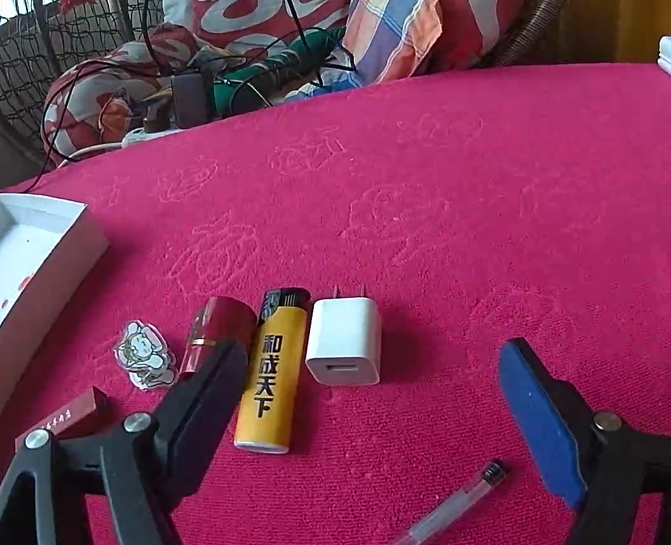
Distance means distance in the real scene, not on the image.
direct distance the point at (623, 441)–the point at (345, 526) = 10 cm
the point at (101, 28) → the point at (158, 170) length = 59 cm
larger camera distance the point at (158, 170) or the point at (101, 28) = the point at (101, 28)
farther from camera (the point at (623, 441) vs the point at (301, 531)) = the point at (301, 531)
closer to camera (the point at (579, 338) vs the point at (504, 476)) = the point at (504, 476)
the point at (345, 526) depth value = 12 cm
